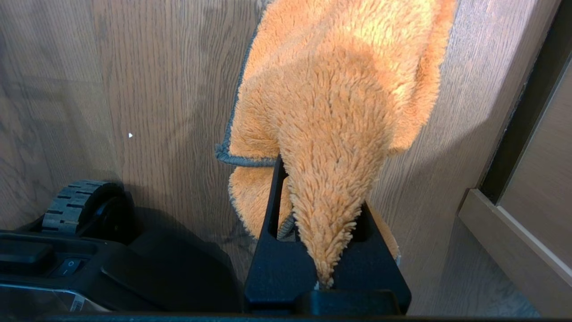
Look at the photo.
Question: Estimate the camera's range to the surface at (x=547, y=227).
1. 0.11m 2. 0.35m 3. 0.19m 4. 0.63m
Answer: 2. 0.35m

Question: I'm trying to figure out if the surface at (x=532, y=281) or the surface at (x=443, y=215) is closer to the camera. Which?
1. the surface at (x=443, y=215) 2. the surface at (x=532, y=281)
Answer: 2. the surface at (x=532, y=281)

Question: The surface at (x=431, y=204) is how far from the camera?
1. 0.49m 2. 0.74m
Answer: 1. 0.49m

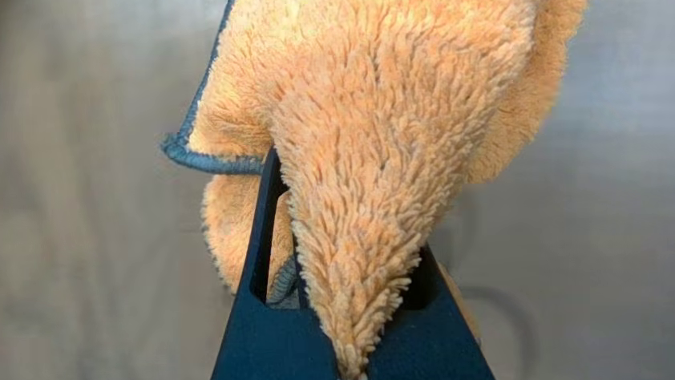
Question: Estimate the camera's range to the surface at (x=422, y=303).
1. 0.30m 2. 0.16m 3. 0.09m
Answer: 3. 0.09m

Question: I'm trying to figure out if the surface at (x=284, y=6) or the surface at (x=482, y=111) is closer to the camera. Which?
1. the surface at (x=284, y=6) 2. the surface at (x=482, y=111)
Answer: 2. the surface at (x=482, y=111)

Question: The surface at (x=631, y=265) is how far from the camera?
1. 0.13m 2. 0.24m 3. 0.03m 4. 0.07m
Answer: 2. 0.24m

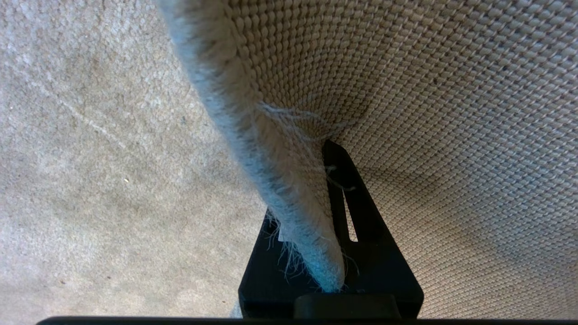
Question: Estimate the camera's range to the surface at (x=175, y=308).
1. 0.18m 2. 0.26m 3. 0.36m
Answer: 3. 0.36m

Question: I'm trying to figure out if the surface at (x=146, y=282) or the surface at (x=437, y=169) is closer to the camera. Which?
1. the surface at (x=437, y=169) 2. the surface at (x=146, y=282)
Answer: 1. the surface at (x=437, y=169)

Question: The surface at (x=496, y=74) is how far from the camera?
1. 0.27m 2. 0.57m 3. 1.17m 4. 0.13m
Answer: 4. 0.13m

